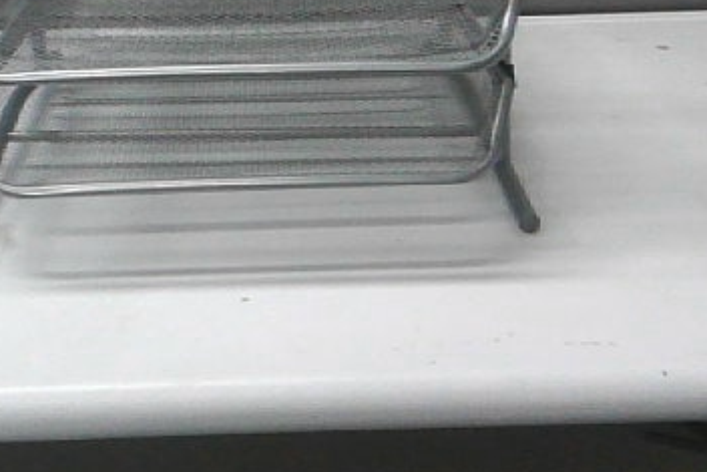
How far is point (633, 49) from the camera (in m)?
0.76
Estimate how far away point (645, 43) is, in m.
0.77
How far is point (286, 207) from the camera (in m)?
0.53
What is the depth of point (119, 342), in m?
0.42
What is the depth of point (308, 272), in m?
0.47
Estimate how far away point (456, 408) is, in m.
0.39
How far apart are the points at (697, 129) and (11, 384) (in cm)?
44.4
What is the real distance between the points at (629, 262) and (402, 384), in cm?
15.1
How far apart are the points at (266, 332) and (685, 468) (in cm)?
30.4
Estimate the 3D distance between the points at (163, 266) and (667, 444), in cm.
33.1
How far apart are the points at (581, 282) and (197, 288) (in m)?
0.18
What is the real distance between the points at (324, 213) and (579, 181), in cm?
14.6
